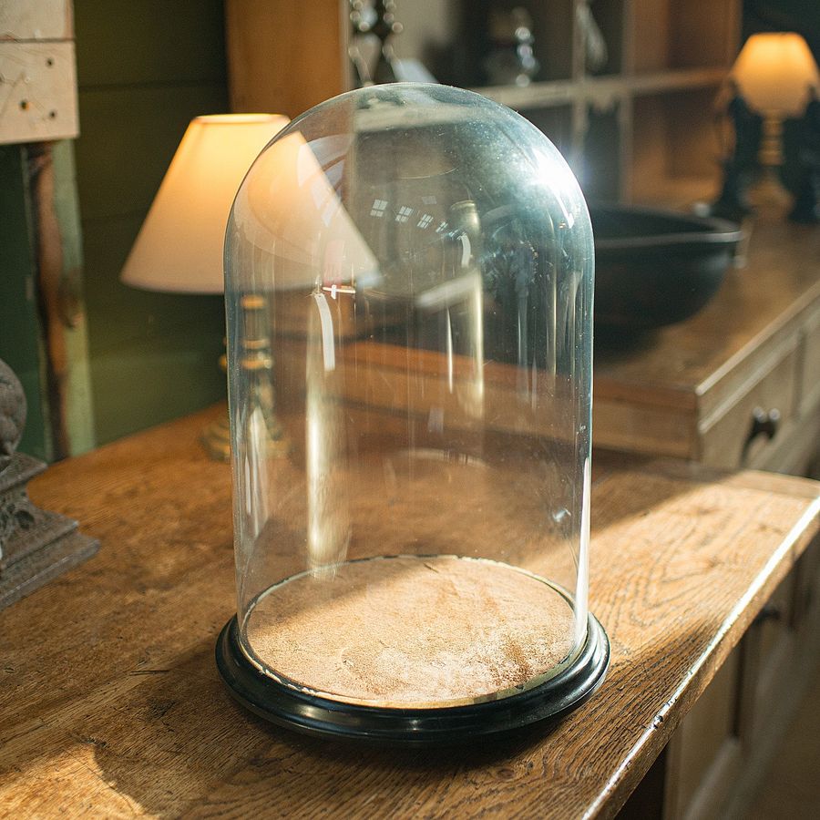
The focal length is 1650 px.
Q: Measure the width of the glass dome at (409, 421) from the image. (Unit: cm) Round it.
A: Roughly 30 centimeters.
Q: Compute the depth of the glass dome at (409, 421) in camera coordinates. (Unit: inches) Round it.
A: Roughly 59 inches from the viewpoint.
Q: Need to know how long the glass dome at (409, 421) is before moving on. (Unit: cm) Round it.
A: I'd guess 55 centimeters.
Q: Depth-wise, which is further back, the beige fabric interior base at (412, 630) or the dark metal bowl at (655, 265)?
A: Probably the dark metal bowl.
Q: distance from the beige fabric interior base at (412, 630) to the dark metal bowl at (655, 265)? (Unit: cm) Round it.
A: Somewhere around 69 centimeters.
